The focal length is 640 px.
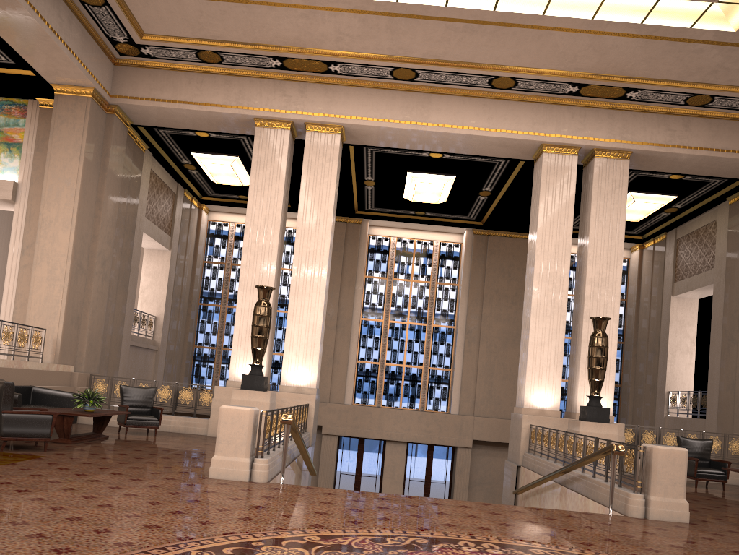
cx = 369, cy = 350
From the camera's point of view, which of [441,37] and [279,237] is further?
[279,237]

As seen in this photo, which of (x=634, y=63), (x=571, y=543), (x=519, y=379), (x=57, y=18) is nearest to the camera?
(x=571, y=543)

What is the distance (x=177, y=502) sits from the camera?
552 centimetres

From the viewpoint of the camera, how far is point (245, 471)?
7.03 meters

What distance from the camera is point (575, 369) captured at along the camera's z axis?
41.6 ft

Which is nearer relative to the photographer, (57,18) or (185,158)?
(57,18)

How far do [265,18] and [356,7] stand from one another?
1.65m

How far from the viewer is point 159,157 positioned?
15.7 m

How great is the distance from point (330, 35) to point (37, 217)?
6729 millimetres

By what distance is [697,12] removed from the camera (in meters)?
9.69

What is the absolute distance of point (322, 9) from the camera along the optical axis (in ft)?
34.4

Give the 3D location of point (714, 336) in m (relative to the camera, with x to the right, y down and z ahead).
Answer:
(8.09, -0.33, 14.89)

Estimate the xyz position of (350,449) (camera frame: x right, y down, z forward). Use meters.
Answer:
(-0.58, 2.96, 19.15)

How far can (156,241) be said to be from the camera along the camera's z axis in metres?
16.4

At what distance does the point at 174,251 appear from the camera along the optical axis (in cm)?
1767

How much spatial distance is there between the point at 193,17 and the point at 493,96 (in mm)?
5786

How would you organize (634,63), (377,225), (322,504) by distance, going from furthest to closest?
1. (377,225)
2. (634,63)
3. (322,504)

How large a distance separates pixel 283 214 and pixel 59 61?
4.68 metres

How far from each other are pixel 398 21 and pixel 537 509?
8.24 metres

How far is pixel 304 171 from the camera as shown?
12686mm

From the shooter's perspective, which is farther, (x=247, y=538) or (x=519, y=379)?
(x=519, y=379)

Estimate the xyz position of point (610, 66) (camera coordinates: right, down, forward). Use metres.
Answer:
(4.33, -5.09, 11.40)

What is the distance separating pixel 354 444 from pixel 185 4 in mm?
12342
